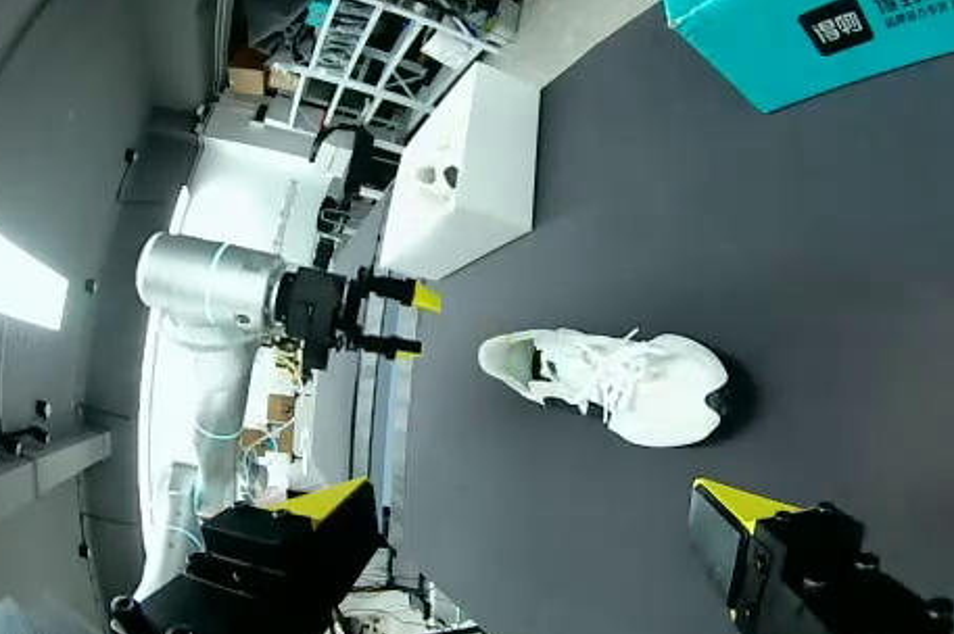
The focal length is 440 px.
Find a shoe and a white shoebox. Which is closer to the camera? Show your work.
Shoe: pixel (662, 388), depth: about 37.9 cm
White shoebox: pixel (477, 142), depth: about 64.1 cm
Depths: 37.9 < 64.1
Answer: shoe
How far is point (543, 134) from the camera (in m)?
0.71
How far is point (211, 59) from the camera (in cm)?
308.3
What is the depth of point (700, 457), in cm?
38.6
